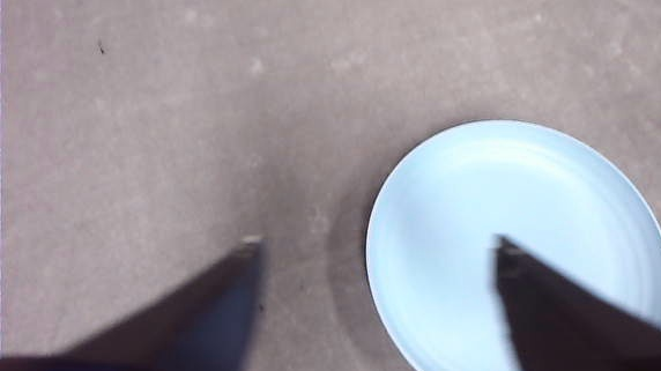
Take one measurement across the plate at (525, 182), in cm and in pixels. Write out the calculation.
True span ≈ 20.0 cm
Edge pixels: (392, 338), (627, 179)
Span in pixels = √((627 − 392)² + (338 − 179)²) = 284 px
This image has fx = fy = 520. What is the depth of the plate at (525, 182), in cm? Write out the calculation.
Depth = focal length × true span ÷ span in pixels = 520 × 20.0 ÷ 284 = 36.6 cm
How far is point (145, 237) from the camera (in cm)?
36.7
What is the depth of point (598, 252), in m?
0.369
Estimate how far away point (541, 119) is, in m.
0.425
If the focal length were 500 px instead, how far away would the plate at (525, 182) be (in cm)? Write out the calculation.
Depth = focal length × true span ÷ span in pixels = 500 × 20.0 ÷ 284 = 35.2 cm
